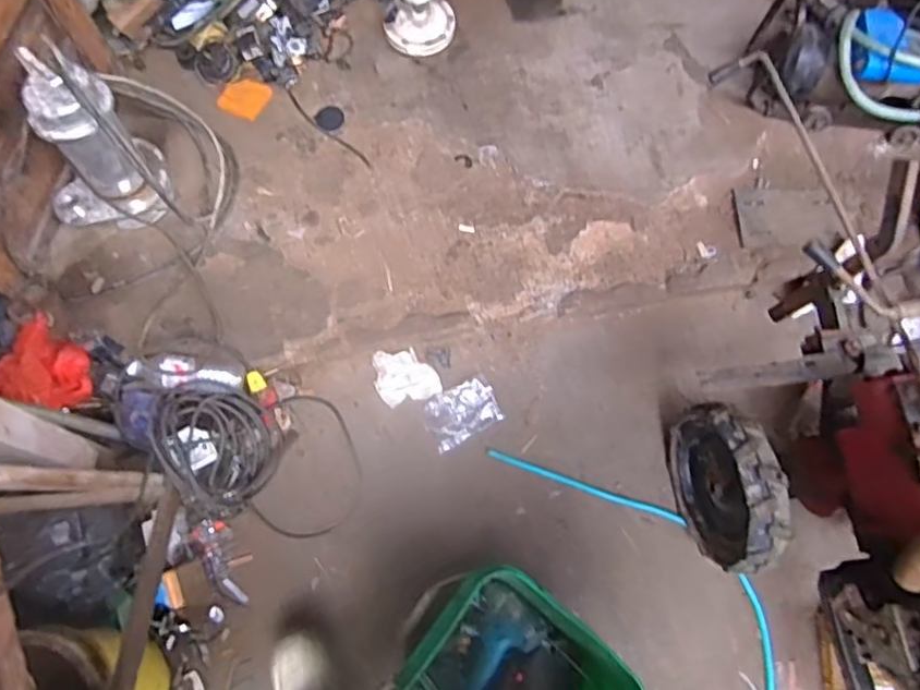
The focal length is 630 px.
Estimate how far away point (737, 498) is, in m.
1.116
